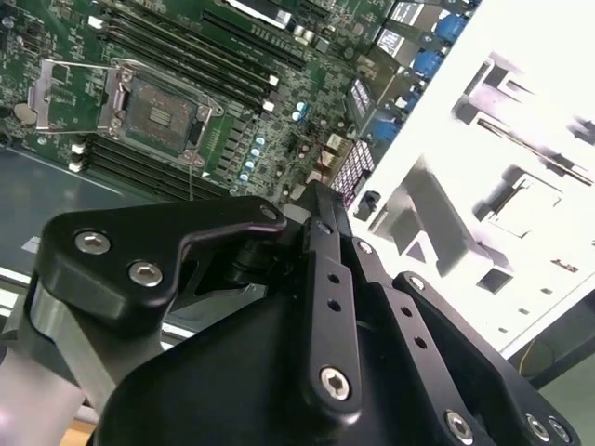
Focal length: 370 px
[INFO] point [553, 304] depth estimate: 46.7cm
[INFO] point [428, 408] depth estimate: 6.5cm
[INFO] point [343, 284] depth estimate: 9.1cm
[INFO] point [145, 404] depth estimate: 5.3cm
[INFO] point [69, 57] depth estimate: 31.3cm
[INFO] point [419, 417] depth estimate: 6.6cm
